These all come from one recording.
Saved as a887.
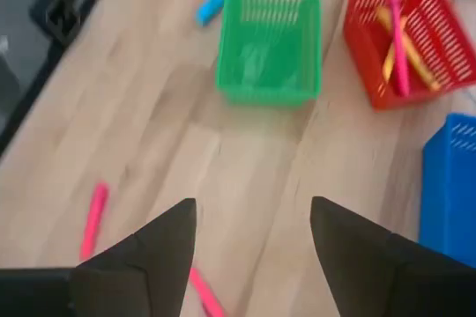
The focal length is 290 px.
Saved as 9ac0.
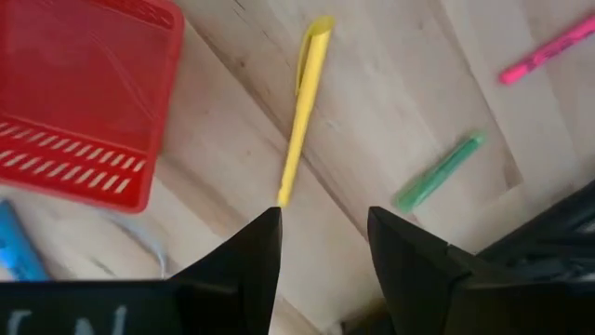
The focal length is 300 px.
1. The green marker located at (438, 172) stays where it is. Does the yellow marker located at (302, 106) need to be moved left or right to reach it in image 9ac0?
right
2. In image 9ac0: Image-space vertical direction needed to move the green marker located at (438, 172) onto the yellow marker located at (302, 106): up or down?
up
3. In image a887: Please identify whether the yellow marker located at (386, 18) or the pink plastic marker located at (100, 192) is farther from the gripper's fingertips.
yellow marker
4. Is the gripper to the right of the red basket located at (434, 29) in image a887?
no
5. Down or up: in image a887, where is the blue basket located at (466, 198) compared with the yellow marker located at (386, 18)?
down
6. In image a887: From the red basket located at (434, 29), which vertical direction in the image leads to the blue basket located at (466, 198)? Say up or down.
down
